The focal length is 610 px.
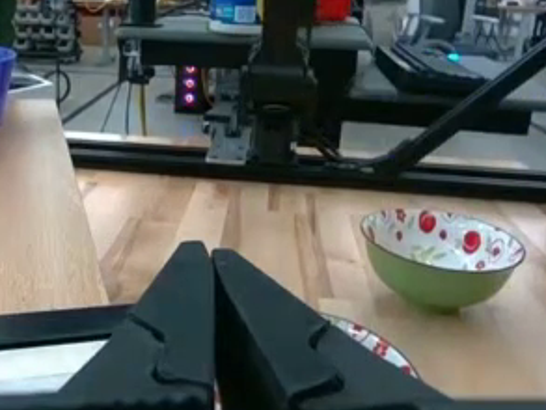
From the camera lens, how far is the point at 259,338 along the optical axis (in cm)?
7.4

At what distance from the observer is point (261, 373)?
0.072 m

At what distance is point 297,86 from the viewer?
0.714m

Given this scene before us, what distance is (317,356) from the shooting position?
0.069 m

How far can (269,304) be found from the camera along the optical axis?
0.083 meters

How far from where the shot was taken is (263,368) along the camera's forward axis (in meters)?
0.071
